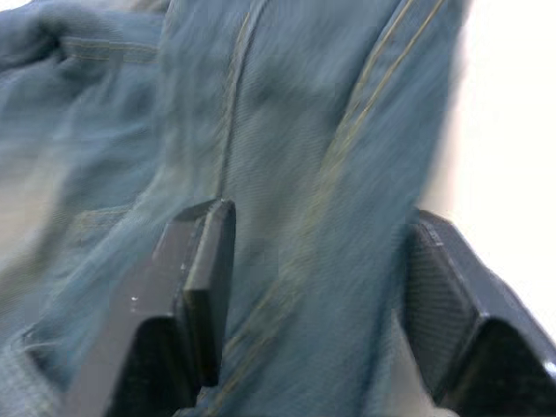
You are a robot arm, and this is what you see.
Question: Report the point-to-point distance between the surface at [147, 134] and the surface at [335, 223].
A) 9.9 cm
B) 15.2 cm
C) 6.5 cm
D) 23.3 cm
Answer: A

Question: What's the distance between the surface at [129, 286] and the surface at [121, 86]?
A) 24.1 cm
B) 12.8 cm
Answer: B

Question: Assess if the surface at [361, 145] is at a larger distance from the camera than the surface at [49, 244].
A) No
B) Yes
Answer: A

